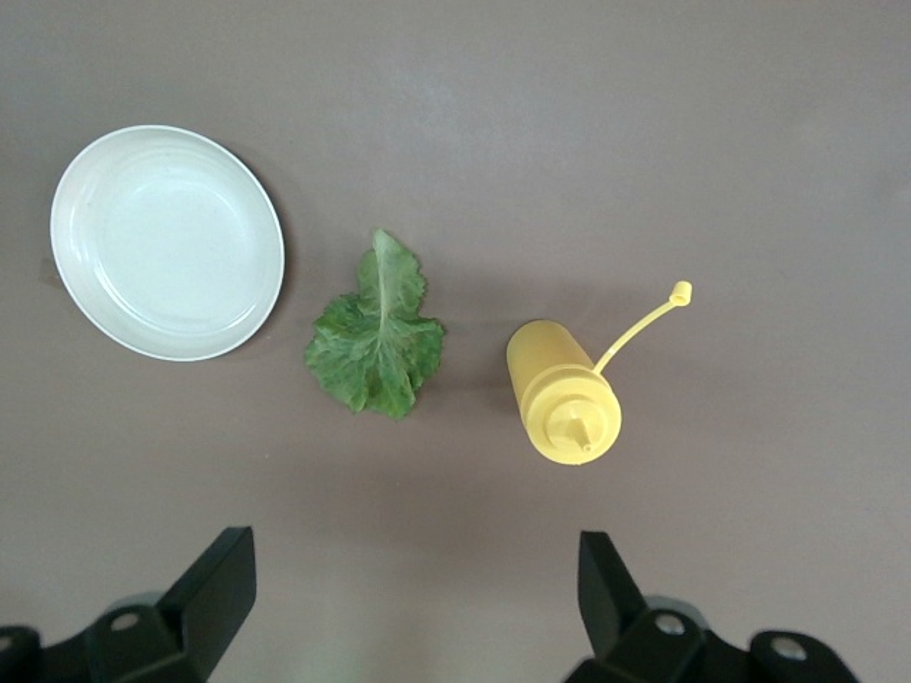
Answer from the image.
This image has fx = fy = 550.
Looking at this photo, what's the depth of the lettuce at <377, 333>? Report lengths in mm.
It's 488 mm away.
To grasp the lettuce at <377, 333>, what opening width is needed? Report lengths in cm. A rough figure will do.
That'd be about 11 cm.
